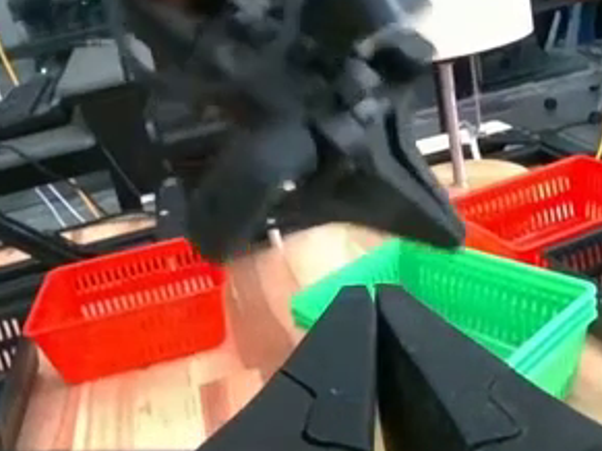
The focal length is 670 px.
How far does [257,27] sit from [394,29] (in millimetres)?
63

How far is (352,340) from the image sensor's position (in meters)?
0.082

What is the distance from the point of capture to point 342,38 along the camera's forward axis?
0.286 meters

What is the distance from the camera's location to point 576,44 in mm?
3202

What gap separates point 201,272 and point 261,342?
107 millimetres

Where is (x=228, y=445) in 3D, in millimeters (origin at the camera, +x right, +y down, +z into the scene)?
(-6, 19, 59)

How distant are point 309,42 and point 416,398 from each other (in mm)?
224

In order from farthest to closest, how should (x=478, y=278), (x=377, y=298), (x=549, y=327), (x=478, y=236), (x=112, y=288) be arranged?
(x=112, y=288), (x=478, y=236), (x=478, y=278), (x=549, y=327), (x=377, y=298)

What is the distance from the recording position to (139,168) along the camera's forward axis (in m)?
1.062

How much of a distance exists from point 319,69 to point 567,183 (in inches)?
15.78

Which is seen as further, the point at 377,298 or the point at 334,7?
the point at 334,7

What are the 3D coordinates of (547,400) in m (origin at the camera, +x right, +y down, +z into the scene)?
(0.025, 0.018, 0.067)

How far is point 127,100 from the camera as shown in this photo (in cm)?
104.6

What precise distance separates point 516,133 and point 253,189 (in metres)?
0.598

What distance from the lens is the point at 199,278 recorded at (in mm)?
599

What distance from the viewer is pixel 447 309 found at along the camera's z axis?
17.54 inches

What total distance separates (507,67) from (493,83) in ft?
0.503

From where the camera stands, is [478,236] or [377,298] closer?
[377,298]

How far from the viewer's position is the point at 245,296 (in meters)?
0.600

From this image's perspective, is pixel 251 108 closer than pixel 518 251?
Yes

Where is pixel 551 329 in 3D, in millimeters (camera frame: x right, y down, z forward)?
(127, 53, 338)

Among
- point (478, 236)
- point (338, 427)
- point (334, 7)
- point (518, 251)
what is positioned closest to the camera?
point (338, 427)

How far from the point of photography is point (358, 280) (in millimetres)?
449
